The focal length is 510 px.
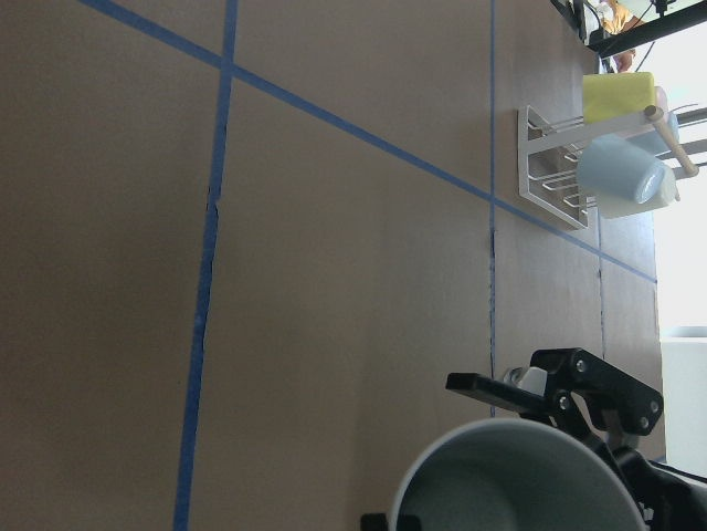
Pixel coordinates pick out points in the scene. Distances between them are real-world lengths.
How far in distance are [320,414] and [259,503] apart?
0.080 meters

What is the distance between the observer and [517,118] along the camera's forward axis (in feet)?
2.384

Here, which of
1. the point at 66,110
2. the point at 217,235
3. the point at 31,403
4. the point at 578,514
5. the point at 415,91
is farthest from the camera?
the point at 415,91

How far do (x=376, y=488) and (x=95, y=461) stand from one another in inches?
9.70

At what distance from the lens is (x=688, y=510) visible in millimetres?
238

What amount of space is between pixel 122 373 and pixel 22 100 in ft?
0.522

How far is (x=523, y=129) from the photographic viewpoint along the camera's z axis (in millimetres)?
724

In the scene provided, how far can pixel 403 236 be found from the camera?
0.510 m

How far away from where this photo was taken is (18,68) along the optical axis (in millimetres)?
273

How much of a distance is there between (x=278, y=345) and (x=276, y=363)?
13mm

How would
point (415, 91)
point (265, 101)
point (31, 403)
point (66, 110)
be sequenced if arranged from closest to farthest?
point (31, 403)
point (66, 110)
point (265, 101)
point (415, 91)

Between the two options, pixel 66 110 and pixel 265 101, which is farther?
pixel 265 101

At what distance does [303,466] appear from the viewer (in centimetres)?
39.1

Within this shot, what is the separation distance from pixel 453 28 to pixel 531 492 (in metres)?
0.552

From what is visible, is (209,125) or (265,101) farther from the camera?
(265,101)

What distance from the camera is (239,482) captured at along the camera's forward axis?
350 mm

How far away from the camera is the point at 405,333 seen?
19.62 inches

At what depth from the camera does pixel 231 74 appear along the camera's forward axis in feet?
1.228

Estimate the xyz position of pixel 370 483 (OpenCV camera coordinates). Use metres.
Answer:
(0.014, 0.186, 0.444)

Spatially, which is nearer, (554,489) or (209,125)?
(554,489)

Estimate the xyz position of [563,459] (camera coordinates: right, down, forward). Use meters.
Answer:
(0.086, 0.078, 0.210)

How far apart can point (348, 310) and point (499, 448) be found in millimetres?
236

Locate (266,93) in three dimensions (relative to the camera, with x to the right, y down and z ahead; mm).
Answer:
(-68, -135, 397)
